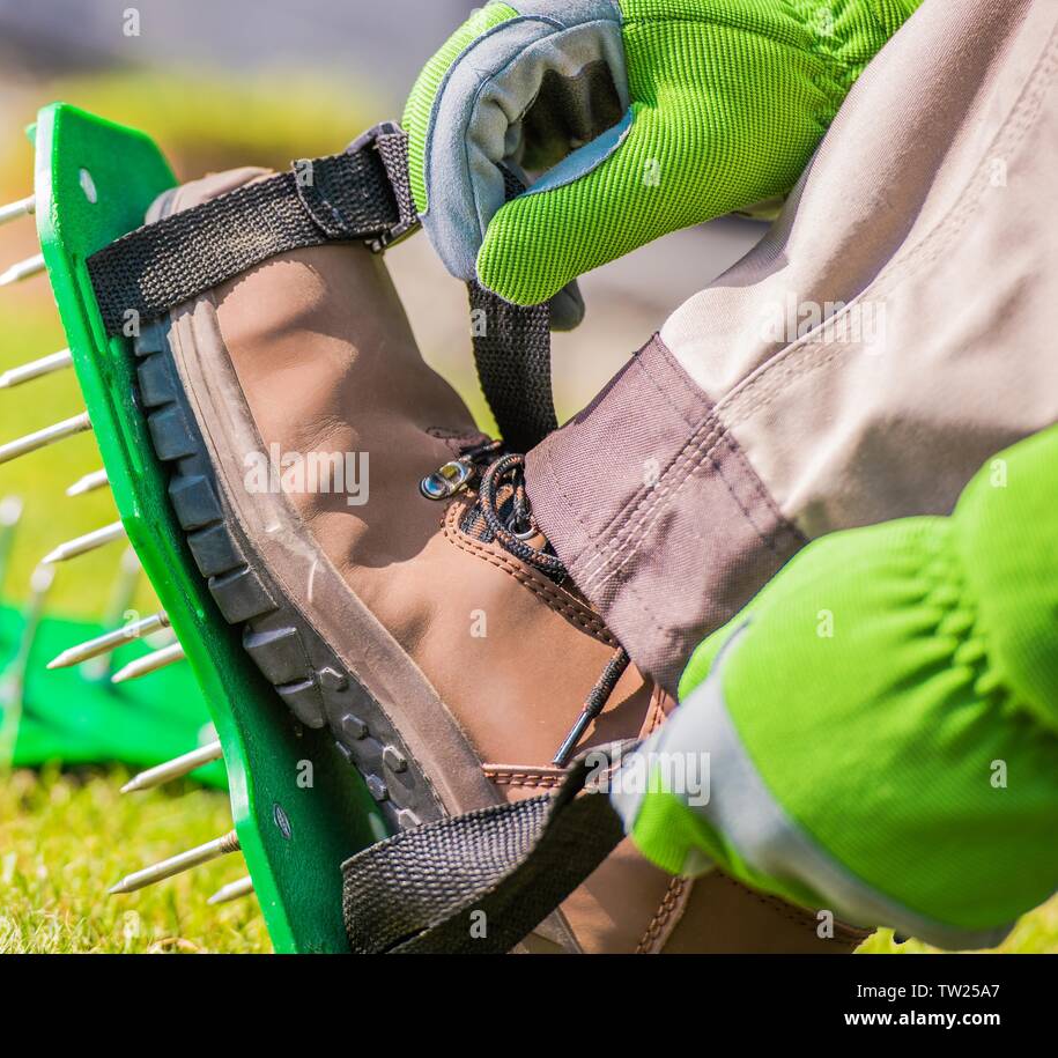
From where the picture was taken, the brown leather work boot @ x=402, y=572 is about 60.0 centimetres away.
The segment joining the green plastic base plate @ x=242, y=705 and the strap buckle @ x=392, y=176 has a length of 16.6 centimetres.
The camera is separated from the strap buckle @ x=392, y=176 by 64.5 centimetres.
